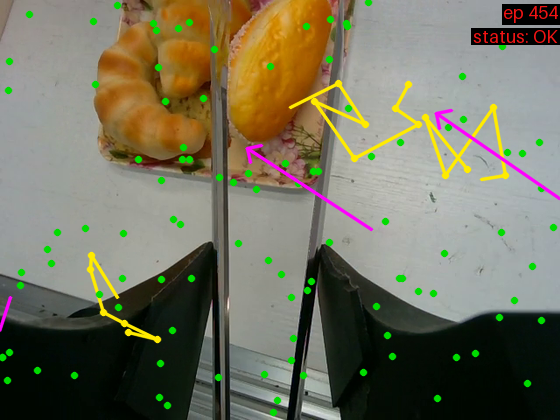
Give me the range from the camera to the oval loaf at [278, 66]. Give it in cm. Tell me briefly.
The oval loaf at [278, 66] sits 23.5 cm from the camera.
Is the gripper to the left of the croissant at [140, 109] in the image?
no
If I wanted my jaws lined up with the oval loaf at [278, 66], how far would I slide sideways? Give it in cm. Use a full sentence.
The left-right offset of the oval loaf at [278, 66] with respect to the end effector is 0.4 cm to the right.
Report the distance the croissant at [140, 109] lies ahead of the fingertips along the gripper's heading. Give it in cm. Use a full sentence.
In the gripper's forward direction, the gap from the tips to the croissant at [140, 109] measures 13.8 cm.
